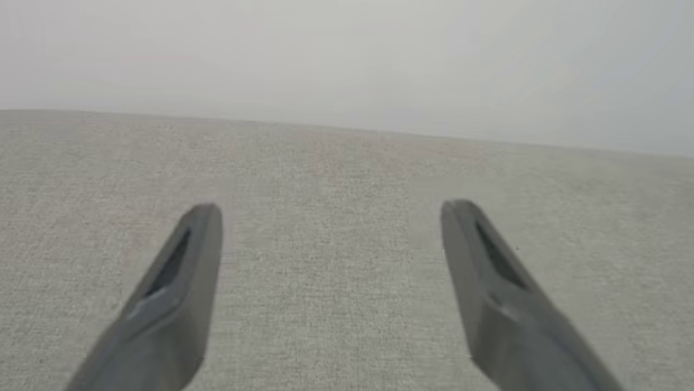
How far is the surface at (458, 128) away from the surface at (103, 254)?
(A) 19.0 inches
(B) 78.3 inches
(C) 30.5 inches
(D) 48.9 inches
A
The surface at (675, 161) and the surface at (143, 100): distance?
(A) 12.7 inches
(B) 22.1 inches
B
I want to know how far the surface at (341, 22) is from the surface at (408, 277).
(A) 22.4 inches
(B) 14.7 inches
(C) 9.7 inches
B
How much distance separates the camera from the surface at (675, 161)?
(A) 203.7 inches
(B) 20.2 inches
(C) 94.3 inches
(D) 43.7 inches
B
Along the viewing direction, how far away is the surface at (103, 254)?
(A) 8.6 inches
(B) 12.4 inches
B
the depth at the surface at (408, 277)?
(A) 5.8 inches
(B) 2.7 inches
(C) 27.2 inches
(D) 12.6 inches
D
